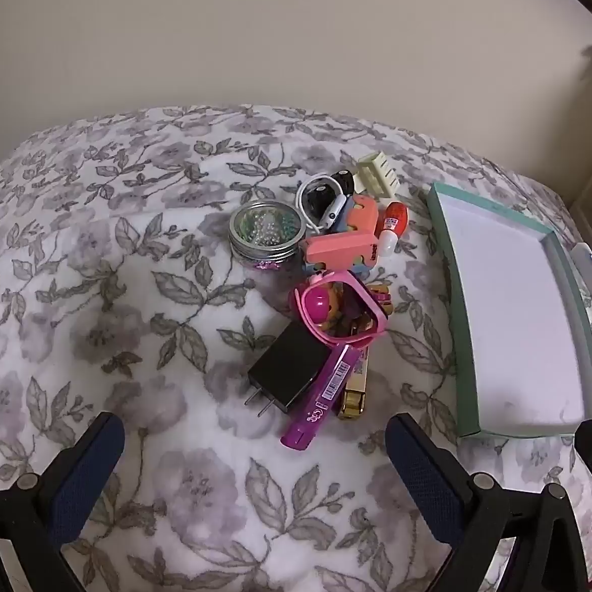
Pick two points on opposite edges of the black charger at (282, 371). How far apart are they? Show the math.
Actual span ≈ 3.8 cm
Edge pixels: (262, 355), (305, 389)
Apparent span = √((305 - 262)² + (389 - 355)²) = 55 px
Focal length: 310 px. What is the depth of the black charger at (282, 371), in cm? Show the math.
Distance = focal length × actual span / apparent span = 310 × 3.8 / 55 = 21.4 cm
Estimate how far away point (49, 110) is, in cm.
49.5
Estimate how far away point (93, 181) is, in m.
0.370
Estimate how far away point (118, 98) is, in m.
0.479
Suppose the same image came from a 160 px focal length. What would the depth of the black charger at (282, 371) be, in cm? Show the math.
Distance = focal length × actual span / apparent span = 160 × 3.8 / 55 = 11.1 cm
